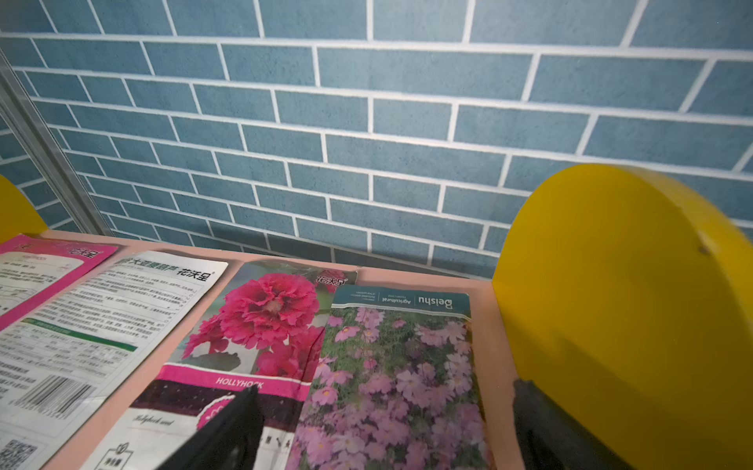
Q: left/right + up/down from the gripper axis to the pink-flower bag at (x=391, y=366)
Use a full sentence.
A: Aligning the claw with the pink-flower bag at (x=391, y=366) in the end effector's frame takes 0.3 inches to the right and 2.7 inches down.
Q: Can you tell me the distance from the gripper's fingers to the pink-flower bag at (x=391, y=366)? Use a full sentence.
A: Distance from the claw tips to the pink-flower bag at (x=391, y=366) is estimated at 3.9 inches.
